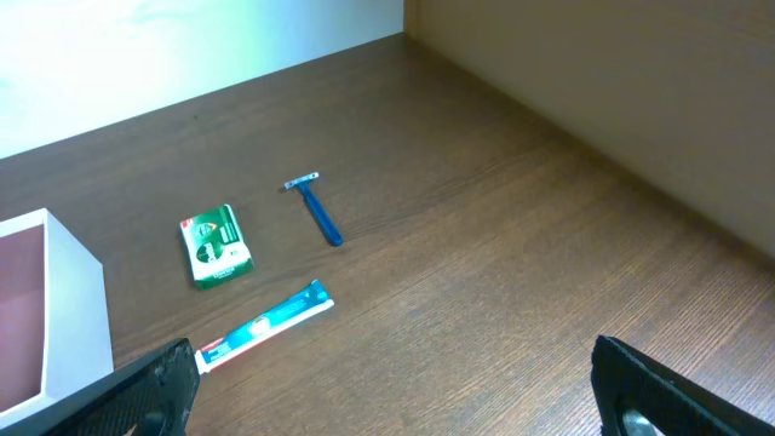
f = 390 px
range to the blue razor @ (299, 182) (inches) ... 19.7
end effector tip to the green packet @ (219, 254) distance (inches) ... 13.8
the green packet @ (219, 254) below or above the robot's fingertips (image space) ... above
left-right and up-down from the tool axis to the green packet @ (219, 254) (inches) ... left: 6.7, down: 5.2
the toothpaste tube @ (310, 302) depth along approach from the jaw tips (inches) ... 9.5
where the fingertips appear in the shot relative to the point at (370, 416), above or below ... above
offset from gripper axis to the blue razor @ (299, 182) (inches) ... left: 4.3, down: 3.8
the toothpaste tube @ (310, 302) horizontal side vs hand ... left
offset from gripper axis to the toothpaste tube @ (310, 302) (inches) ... left: 2.9, down: 6.4
